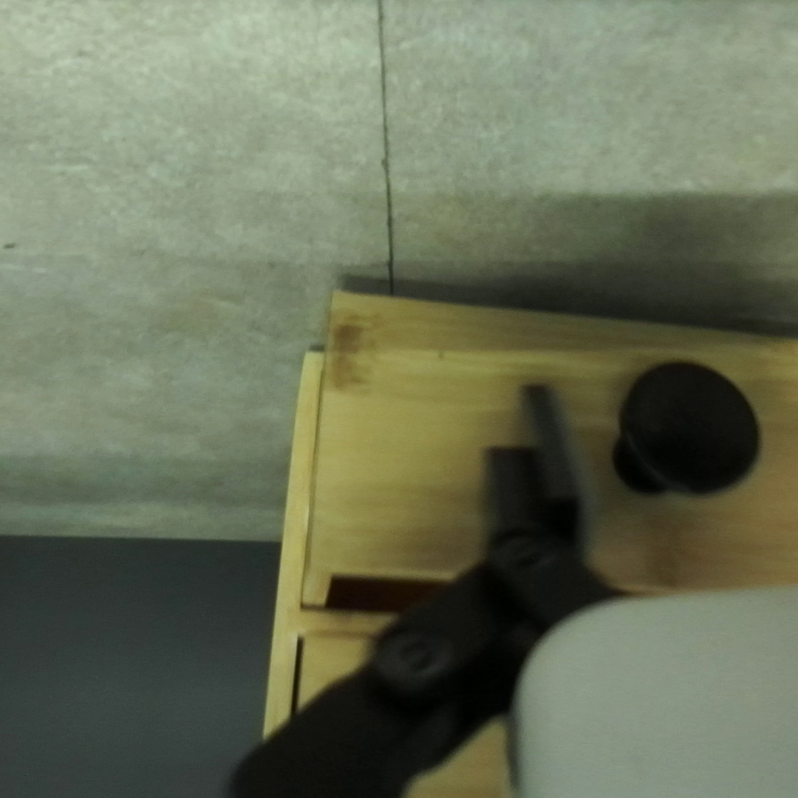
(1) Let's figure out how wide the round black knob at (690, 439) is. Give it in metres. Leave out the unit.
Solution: 0.030
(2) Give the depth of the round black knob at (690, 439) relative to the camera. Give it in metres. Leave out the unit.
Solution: 0.169
